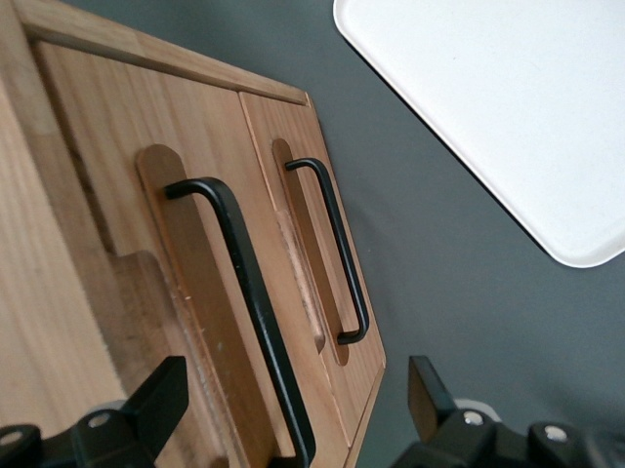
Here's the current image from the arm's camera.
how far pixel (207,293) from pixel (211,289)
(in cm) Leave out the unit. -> 0.4
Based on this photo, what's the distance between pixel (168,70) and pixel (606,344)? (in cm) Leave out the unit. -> 47.1
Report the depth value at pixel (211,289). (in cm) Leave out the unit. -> 19.4
